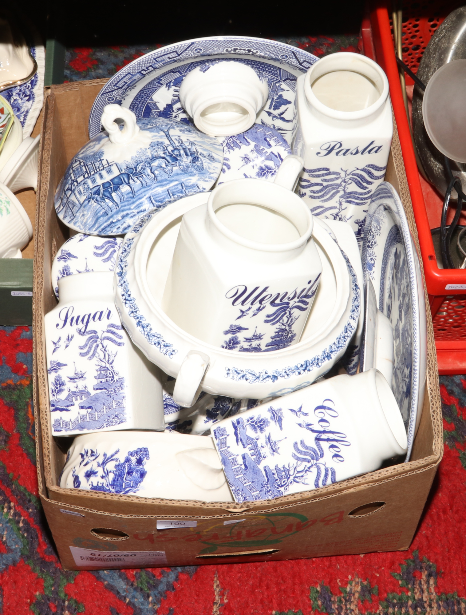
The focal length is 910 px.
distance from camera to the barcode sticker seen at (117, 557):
99 cm
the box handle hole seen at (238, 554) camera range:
100 cm
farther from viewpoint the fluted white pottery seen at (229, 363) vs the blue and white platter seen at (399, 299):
the blue and white platter
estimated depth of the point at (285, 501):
86 cm
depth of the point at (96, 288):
96 cm
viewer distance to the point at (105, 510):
87 cm
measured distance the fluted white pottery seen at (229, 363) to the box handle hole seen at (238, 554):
26 cm
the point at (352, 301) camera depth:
90 cm
